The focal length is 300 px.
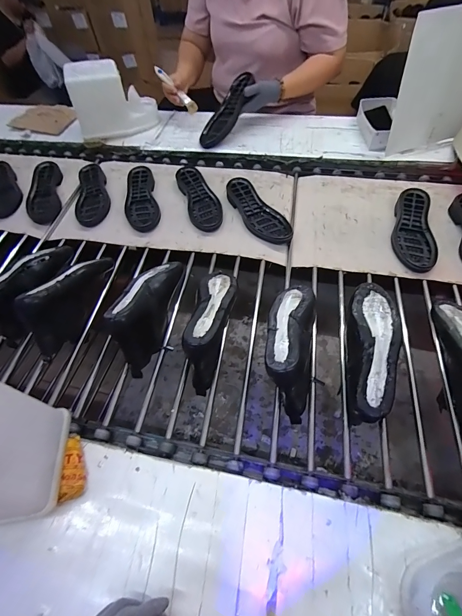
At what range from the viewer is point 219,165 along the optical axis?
0.936 metres

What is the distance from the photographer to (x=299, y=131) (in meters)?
0.979

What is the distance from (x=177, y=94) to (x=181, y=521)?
110.6cm

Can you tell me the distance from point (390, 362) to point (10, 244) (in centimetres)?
93.6

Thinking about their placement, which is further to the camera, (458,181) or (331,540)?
(458,181)

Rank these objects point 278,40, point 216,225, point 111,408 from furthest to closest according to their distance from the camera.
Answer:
point 278,40
point 216,225
point 111,408

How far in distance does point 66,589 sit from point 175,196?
81.6cm

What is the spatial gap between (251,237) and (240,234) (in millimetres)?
30

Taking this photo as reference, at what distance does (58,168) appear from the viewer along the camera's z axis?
952mm

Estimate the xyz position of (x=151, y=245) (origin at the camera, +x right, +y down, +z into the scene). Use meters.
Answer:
(-0.203, -0.158, 0.770)

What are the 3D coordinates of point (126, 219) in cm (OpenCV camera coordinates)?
(-28.3, -23.9, 82.2)

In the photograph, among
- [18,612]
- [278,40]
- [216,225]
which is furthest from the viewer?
[278,40]

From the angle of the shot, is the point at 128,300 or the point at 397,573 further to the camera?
the point at 128,300

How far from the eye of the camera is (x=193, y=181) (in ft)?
2.800

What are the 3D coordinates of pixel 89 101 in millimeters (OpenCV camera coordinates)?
(-426, -619, 911)

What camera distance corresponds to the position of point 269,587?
37.5cm

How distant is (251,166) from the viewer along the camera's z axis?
92.4cm

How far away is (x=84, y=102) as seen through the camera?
35.66 inches

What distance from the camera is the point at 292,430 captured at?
0.660 meters

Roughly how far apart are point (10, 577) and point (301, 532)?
0.379m

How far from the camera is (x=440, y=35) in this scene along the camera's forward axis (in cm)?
67.8

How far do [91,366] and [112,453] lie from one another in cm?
18.2

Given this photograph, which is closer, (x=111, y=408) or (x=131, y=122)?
(x=111, y=408)
